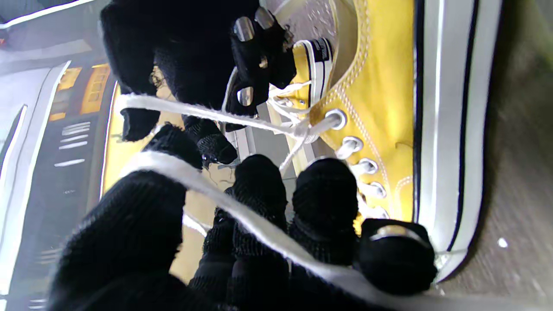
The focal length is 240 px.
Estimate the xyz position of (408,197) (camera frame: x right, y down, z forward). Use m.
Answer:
(0.074, 0.016, 0.123)

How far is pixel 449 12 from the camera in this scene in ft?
0.262

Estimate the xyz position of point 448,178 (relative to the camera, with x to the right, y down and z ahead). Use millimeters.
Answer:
(83, 5, 107)

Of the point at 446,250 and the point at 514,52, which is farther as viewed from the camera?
the point at 446,250

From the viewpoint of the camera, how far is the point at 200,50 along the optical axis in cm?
15.1

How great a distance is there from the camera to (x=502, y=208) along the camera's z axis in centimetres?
10.6

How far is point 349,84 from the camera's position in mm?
118

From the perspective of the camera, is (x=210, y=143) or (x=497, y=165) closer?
(x=497, y=165)

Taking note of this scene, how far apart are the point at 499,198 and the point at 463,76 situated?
60mm

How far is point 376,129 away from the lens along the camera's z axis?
11.9 cm

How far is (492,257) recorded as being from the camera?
0.381 ft

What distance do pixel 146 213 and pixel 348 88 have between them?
10.6cm

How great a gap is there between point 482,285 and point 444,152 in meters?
0.084

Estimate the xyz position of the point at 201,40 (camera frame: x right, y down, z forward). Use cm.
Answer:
(-4.2, -8.0, 14.8)

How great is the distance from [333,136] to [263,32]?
0.079 m

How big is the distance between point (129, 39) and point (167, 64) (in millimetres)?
30

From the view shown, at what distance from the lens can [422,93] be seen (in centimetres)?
9.7

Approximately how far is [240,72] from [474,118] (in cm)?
12.2

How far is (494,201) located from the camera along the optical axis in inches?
4.30

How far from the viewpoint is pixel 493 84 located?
9.5 cm
